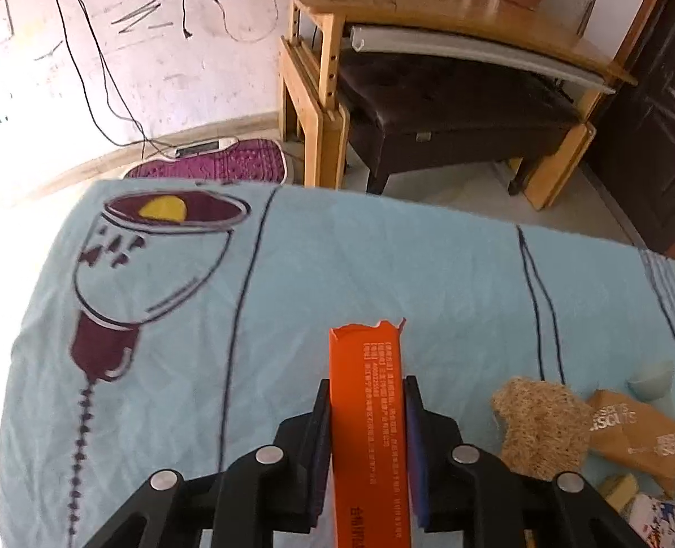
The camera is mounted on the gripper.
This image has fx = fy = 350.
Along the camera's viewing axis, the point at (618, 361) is 161 mm out.
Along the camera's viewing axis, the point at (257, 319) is 161 mm out.
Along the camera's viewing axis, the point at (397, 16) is 571 mm out.
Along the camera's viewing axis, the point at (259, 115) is 1365 mm out.
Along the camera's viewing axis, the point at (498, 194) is 1357 mm out.
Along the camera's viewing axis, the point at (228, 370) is 147 mm out.
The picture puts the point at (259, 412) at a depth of 139 mm.
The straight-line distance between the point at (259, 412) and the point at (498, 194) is 1474 mm.
